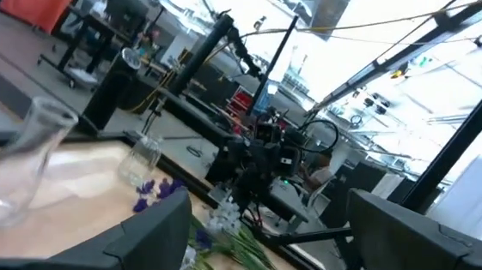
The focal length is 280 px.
How far must the fingertips go to be at the smooth flared carafe-like vase at column 3, row 187? Answer in cm. Format: JSON
=> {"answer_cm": 32.9}
